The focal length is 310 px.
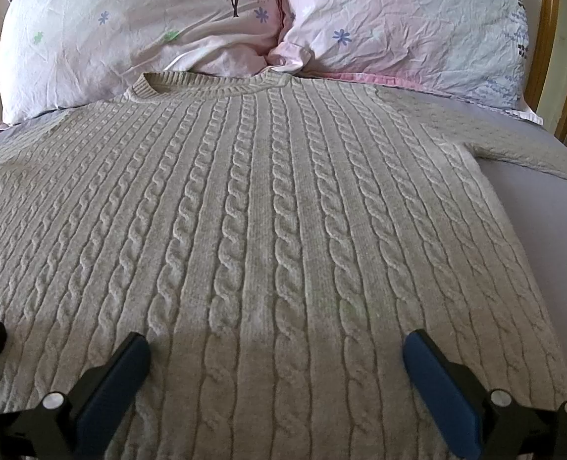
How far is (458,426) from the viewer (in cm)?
6.5

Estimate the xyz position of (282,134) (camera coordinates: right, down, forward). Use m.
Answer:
(-0.001, -0.085, 0.259)

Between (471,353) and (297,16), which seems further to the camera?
(297,16)

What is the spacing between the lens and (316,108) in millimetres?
307

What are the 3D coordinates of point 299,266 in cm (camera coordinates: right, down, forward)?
(0.8, 1.9, 15.3)

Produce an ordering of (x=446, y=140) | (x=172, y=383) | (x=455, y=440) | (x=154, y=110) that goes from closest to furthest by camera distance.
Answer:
(x=455, y=440) → (x=172, y=383) → (x=446, y=140) → (x=154, y=110)

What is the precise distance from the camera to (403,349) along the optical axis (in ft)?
0.388

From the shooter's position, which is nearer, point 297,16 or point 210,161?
point 210,161

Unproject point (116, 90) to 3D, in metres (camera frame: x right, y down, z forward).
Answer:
(-0.252, -0.220, 0.382)

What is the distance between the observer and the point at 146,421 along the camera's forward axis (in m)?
0.093

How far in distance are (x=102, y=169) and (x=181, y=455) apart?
0.726 ft

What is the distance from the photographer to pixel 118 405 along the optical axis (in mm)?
78

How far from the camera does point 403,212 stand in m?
0.187

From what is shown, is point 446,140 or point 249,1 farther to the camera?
point 249,1

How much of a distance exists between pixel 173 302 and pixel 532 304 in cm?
20.2

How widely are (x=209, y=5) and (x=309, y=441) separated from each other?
485 mm

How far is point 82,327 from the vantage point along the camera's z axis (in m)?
0.118

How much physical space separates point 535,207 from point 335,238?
0.230m

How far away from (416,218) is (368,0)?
0.345 metres

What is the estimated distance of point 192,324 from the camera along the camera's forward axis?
0.416ft

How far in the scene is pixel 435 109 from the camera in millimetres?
361

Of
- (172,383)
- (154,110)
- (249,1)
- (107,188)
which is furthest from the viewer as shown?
(249,1)

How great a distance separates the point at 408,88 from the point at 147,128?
0.390 metres
